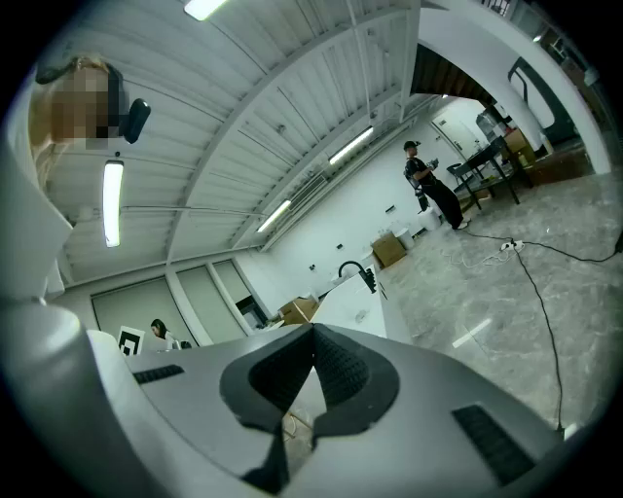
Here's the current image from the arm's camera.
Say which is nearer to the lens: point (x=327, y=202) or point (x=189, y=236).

point (x=189, y=236)

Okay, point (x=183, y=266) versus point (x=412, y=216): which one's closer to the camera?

point (x=183, y=266)

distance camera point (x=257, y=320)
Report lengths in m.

3.70 metres

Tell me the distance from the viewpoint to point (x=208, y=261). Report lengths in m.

3.24 metres

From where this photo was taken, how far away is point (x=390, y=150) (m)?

3.49 metres

